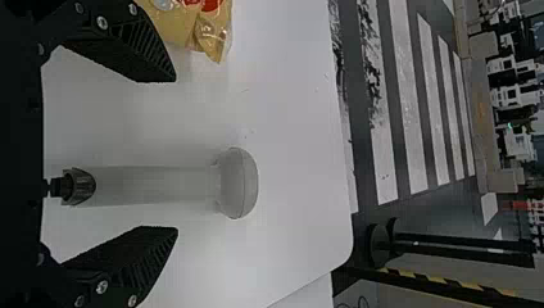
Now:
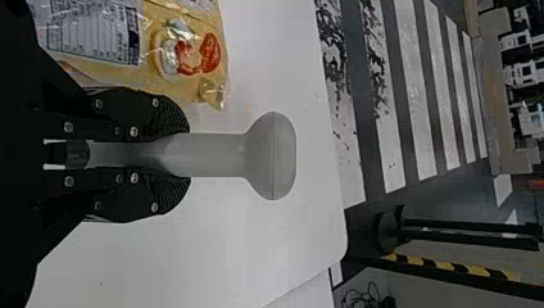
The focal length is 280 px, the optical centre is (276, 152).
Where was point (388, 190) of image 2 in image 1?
[380, 202]
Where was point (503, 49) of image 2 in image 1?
[490, 72]
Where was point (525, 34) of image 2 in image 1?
[510, 59]
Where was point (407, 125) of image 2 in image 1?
[400, 137]
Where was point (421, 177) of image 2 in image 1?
[413, 191]
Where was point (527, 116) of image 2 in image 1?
[512, 137]
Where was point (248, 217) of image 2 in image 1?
hidden
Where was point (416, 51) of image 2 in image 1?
[410, 66]
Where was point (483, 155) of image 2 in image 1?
[471, 173]
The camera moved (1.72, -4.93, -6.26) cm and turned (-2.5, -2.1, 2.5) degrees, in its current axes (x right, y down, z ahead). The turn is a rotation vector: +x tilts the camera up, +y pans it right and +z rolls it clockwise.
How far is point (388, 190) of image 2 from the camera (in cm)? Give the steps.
In image 1: (380, 202)
Lens distortion: small
With the camera's turn undone = (380, 202) rotated by (2.5, 2.1, -2.5) degrees = (393, 185)
Disparity in x = 393 - 388 = 5 px, too small to triangulate
Depth by eye ≈ 230.3 cm
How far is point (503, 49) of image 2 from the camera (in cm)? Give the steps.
In image 1: (490, 72)
Lens distortion: small
With the camera's turn undone = (490, 72) rotated by (2.5, 2.1, -2.5) degrees = (506, 46)
Disparity in x = 506 - 503 = 3 px, too small to triangulate
Depth by eye ≈ 691.8 cm
